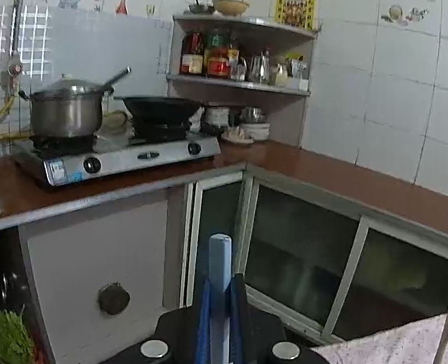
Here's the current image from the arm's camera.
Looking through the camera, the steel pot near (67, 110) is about 3.1 feet away.
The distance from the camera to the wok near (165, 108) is 4.0 feet.
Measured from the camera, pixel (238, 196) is 4.7 feet away.
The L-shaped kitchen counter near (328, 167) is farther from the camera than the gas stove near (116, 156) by 1.8 feet.
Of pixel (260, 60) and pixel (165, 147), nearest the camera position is pixel (165, 147).
